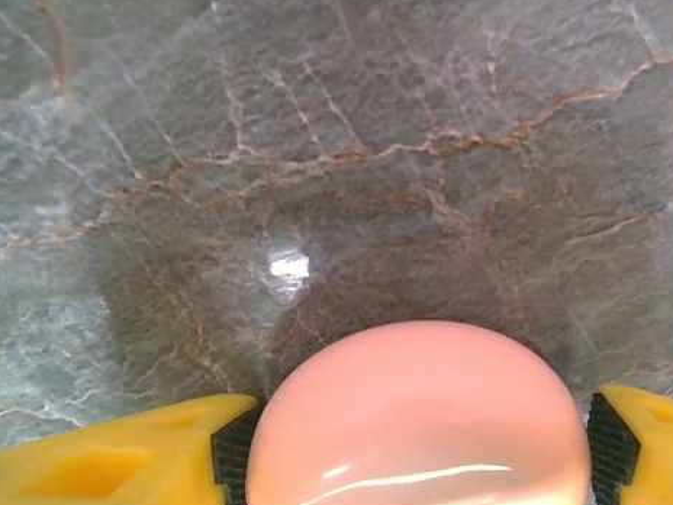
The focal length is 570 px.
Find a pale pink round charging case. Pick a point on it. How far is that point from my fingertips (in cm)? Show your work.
Where the fingertips would meet: at (421, 410), depth ≈ 9.3 cm
Pale pink round charging case: at (421, 434), depth ≈ 7.1 cm
Ahead = object depth − fingertip depth = 7.1 − 9.3 = -2.2 cm
Right of the fingertips ≈ 0.0 cm
Down from the fingertips ≈ -0.5 cm
Total distance = √(ahead² + right² + down²) = √((-2.2)² + 0.0² + (-0.5)²) = 2.3 cm
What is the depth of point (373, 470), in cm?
7.1
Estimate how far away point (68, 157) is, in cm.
6.9
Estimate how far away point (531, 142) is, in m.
0.073
